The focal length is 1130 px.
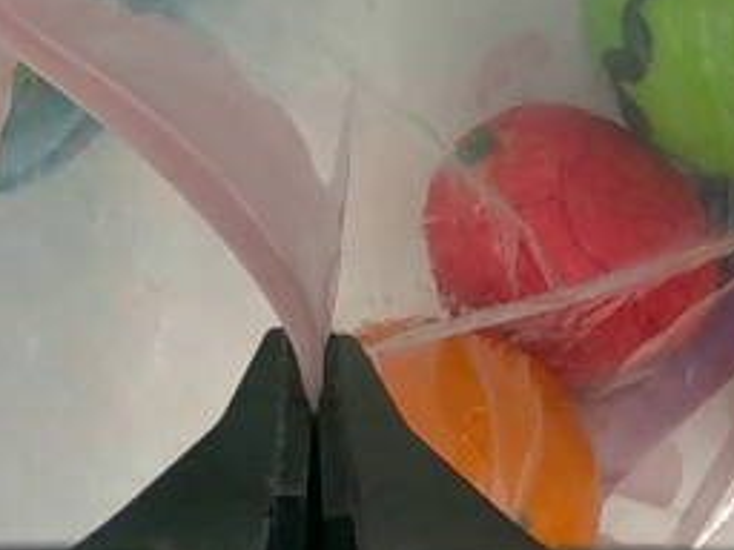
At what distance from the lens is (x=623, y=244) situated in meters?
0.26

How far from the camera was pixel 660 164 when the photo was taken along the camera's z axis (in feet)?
0.87

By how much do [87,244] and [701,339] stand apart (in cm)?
23.1

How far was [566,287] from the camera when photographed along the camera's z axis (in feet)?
0.85

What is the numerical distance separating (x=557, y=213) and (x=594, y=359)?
0.04 meters

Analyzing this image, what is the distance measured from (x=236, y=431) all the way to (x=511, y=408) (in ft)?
0.53

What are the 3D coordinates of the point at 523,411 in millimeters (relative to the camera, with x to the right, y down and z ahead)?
(36, 31, 261)

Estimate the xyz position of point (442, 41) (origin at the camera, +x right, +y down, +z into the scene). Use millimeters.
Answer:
(24, -75, 360)

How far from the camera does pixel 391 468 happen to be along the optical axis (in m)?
0.10

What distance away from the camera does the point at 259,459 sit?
10.0 centimetres

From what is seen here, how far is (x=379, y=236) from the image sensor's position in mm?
371

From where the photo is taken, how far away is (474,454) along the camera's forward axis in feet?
0.83

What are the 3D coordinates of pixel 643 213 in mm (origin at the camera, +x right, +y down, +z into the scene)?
(63, -14, 260)

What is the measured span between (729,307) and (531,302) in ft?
0.20

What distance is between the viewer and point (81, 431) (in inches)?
17.02

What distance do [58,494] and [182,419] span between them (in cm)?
6.7

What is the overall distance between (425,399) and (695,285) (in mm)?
70

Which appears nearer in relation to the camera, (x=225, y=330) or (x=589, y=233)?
(x=589, y=233)

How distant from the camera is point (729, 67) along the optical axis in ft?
0.83
